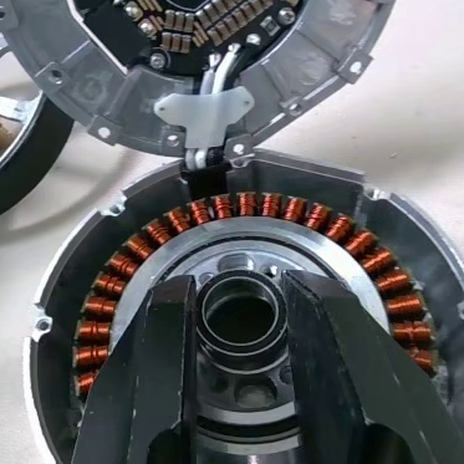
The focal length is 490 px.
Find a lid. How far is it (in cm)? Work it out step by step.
Location: (122, 25)
Edge pixels: (11, 47), (371, 47)
Size in pixels = 371 - 11 = 360 px
Real size ~ 7.9 cm
Distance from the camera = focal length * real size / size in pixels = 490 * 7.9 / 360 = 10.8 cm
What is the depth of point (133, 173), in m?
0.172
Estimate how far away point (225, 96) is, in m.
0.113
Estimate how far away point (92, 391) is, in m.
0.067
